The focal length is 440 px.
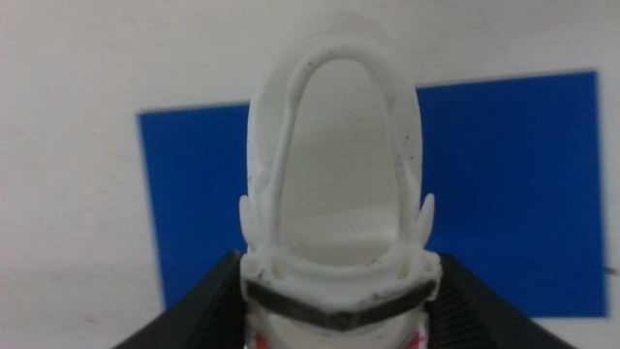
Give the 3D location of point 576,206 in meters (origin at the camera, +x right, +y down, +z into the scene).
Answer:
(0.105, 0.013, 0.173)

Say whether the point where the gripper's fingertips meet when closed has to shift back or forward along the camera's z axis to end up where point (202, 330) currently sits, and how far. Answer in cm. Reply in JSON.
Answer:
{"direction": "back", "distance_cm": 3.9}

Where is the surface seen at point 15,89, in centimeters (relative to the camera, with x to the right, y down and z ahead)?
(-13.9, -4.0, 20.8)

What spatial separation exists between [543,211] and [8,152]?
24.4cm

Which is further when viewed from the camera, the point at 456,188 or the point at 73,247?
the point at 73,247

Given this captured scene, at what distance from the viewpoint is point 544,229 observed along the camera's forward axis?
178 mm

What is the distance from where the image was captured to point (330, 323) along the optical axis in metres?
0.099

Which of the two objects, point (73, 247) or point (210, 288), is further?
point (73, 247)

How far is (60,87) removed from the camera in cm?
20.4

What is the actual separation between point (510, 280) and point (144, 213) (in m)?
0.164

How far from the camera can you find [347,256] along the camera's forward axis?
0.451 feet

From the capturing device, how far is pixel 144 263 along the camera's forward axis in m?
0.208

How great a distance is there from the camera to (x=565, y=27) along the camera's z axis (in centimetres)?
16.7

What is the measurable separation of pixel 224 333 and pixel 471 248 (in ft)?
0.416

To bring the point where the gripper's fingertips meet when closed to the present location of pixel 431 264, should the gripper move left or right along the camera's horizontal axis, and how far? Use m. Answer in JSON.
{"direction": "right", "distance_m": 0.025}

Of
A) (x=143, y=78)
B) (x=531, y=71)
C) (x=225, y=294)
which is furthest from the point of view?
(x=143, y=78)

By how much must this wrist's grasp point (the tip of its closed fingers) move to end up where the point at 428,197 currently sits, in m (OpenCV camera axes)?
(0.044, -0.022, 0.068)

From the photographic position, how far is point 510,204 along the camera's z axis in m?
0.180

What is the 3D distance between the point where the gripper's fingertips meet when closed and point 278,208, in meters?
0.044

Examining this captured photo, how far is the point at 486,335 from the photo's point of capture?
0.082m

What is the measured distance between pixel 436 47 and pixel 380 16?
1.07 inches

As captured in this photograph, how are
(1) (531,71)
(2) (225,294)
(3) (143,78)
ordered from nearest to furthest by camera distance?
1. (2) (225,294)
2. (1) (531,71)
3. (3) (143,78)

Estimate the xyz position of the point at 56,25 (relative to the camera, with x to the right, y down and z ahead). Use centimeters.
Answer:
(-11.6, -6.7, 20.1)

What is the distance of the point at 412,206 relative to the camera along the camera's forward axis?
0.595ft

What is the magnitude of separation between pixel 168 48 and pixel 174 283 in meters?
0.107

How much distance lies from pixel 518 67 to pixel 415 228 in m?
0.075

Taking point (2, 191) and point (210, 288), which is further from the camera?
point (2, 191)
